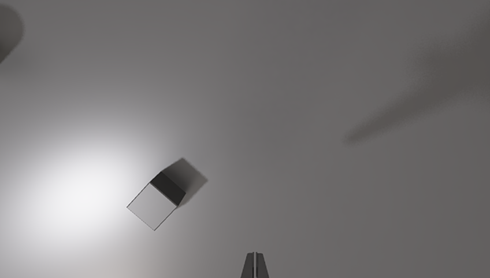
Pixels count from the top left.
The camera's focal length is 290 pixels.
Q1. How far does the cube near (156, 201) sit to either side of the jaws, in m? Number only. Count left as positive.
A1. 0.083

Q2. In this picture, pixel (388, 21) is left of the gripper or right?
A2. right

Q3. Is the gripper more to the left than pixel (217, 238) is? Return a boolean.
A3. False

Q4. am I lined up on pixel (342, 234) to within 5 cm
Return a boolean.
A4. False

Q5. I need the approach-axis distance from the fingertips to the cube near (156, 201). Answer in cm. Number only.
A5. 7.6

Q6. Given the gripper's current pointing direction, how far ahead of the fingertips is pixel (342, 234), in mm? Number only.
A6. 109

